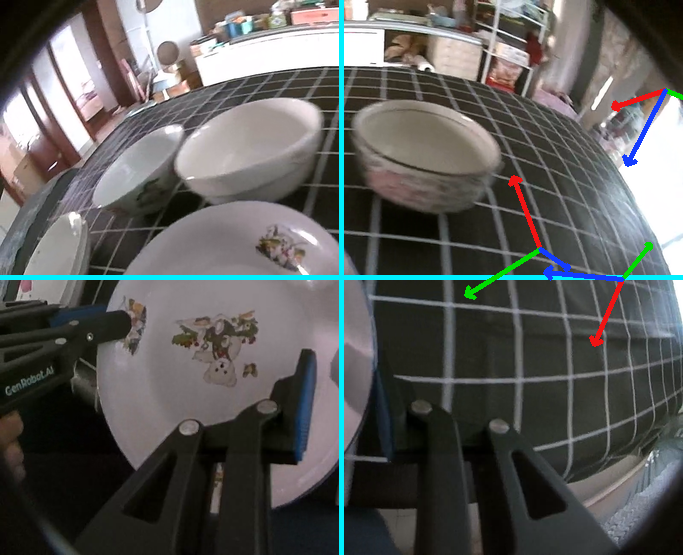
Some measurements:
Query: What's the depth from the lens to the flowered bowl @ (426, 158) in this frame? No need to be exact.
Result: 19 centimetres
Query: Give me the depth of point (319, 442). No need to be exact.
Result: 11 centimetres
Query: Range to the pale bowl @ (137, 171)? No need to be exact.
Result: 21 centimetres
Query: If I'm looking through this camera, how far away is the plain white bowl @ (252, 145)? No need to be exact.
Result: 21 centimetres
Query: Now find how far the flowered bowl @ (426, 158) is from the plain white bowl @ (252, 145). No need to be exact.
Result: 16 centimetres
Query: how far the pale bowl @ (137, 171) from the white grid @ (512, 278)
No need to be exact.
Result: 39 centimetres
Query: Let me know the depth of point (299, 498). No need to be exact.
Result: 9 centimetres
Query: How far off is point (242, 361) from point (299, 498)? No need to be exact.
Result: 9 centimetres
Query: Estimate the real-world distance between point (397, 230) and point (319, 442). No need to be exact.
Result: 15 centimetres
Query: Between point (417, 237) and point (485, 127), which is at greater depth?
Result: Point (485, 127)
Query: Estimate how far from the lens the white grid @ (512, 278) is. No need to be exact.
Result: 17 centimetres
